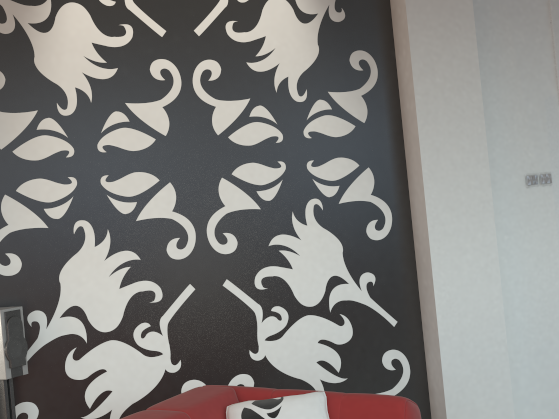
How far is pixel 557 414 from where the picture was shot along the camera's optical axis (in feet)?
17.0

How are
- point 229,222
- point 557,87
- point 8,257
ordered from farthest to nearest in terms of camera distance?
point 557,87, point 229,222, point 8,257

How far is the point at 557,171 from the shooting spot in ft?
17.2

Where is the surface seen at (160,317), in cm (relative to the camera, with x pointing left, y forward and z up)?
(62, 459, -56)

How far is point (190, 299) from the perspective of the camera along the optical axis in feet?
15.2

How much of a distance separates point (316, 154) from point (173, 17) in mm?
1059

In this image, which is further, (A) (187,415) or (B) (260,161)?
(B) (260,161)

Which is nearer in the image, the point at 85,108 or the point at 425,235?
the point at 85,108

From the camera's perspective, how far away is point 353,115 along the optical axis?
4.91 meters

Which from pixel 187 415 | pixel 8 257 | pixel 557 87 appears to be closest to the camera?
pixel 187 415

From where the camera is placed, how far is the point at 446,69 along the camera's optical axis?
4.85 meters

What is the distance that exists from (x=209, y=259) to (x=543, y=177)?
2.03 m

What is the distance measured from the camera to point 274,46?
15.8 feet

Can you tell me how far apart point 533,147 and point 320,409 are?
248 centimetres

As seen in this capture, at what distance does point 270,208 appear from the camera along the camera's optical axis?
15.6ft

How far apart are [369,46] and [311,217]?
102 centimetres

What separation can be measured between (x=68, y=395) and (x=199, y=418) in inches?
53.2

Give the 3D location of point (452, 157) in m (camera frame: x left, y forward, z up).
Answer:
(-0.94, 4.84, 0.28)

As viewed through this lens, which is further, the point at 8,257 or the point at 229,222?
the point at 229,222

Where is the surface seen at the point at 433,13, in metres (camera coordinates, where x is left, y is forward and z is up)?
(-0.84, 4.84, 1.07)

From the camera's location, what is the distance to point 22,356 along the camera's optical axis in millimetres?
4193

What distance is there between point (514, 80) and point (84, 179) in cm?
253

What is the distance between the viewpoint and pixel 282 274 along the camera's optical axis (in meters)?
4.77
